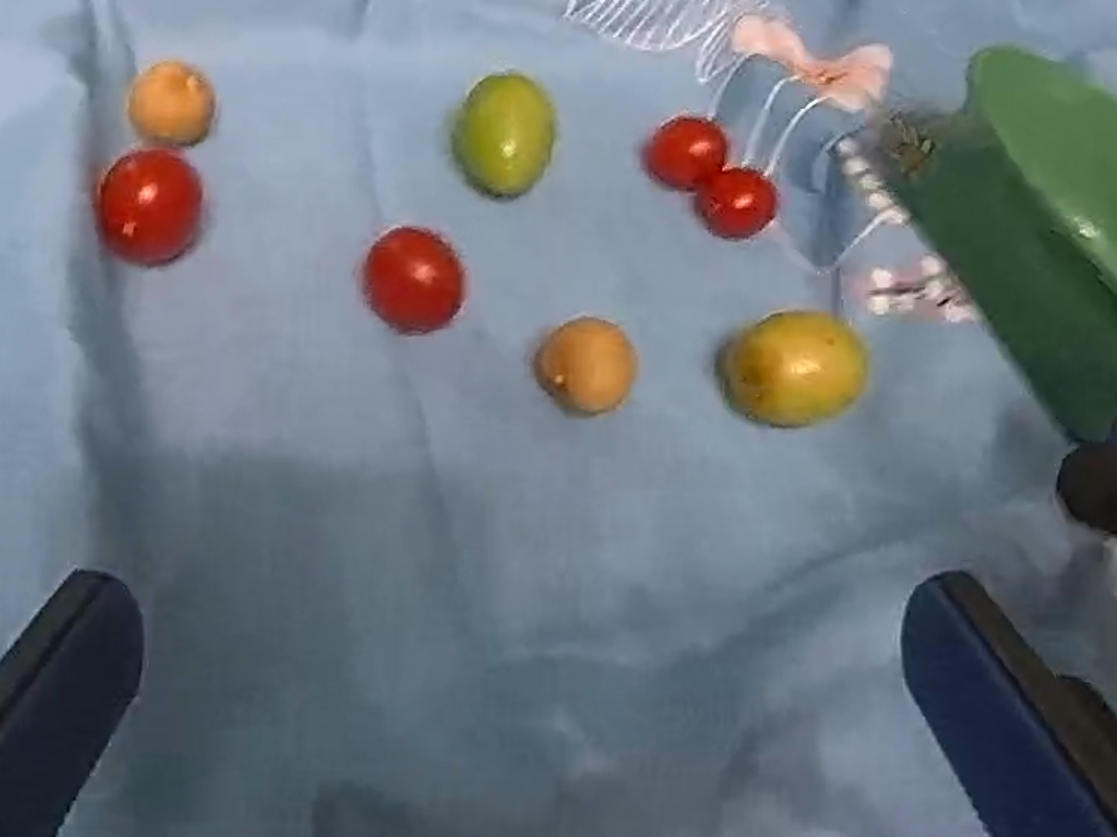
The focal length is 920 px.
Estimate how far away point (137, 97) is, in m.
0.255
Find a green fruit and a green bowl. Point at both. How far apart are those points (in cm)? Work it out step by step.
Green fruit: at (800, 364), depth ≈ 25.7 cm
Green bowl: at (1107, 264), depth ≈ 26.5 cm
Gap across the image ≈ 12.1 cm
Depth gap = 26.5 - 25.7 = 0.8 cm
Total distance = sqrt(gap across the image^2 + depth gap^2) = sqrt(12.1^2 + 0.8^2) = 12.1 cm
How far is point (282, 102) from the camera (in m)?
0.297
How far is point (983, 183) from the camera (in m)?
0.313
